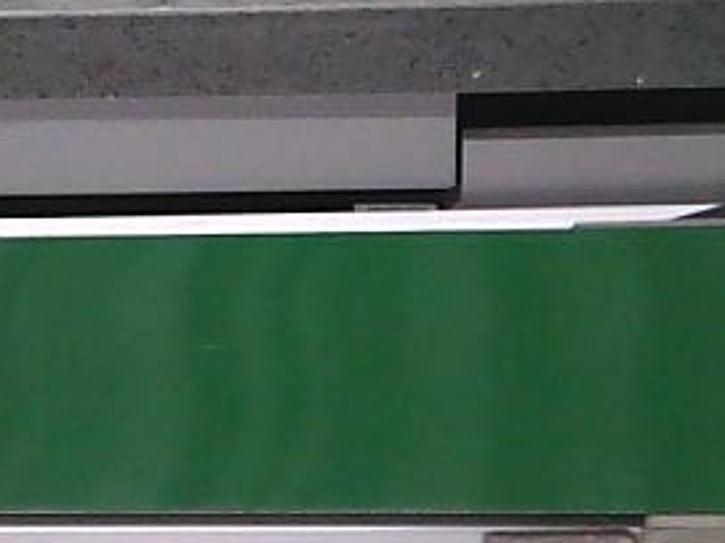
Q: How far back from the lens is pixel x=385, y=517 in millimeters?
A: 293 mm, roughly.
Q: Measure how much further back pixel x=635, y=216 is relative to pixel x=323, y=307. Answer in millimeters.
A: Looks like 204 mm.
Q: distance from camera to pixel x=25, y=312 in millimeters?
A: I'd say 386 mm.
